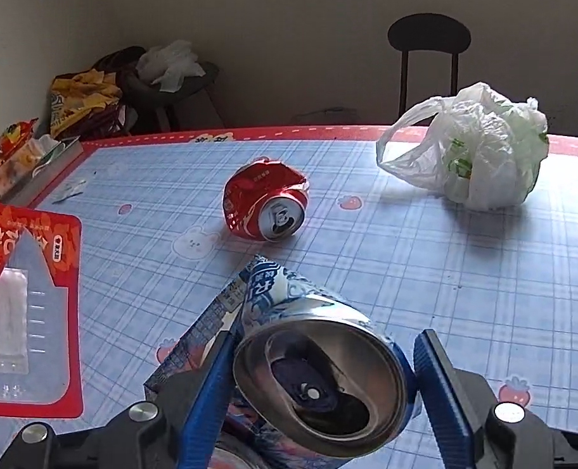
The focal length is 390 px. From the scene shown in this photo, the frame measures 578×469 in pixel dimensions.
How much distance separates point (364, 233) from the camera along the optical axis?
1.279ft

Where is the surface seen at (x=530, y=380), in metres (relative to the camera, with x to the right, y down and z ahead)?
(0.172, 0.106, 0.228)

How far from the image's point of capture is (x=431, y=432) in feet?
0.746

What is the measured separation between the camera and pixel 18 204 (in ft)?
2.315

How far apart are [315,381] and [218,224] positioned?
15.35 inches

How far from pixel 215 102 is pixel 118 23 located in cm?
56.3

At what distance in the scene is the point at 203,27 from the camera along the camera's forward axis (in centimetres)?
126.3

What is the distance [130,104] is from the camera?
117.3 cm

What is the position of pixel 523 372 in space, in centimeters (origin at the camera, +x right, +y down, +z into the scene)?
(16.9, 10.2, 23.4)

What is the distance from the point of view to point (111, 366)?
347 mm

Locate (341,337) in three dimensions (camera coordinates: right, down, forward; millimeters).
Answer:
(13, 26, 94)

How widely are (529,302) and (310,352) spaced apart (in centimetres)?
26.3

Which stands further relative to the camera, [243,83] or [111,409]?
[243,83]

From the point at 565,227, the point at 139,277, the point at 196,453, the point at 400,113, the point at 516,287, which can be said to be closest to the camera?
the point at 196,453

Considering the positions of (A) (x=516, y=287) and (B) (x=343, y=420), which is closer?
(B) (x=343, y=420)

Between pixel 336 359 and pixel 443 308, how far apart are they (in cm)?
23.7

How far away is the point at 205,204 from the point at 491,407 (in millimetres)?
477

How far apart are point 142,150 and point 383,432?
0.745m

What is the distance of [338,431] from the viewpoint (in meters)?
0.095

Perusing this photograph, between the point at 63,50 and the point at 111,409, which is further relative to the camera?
the point at 63,50

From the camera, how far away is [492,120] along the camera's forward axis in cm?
33.5

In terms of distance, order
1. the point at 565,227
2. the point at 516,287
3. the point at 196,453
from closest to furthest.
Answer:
the point at 196,453
the point at 516,287
the point at 565,227

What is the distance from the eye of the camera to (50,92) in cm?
112.0
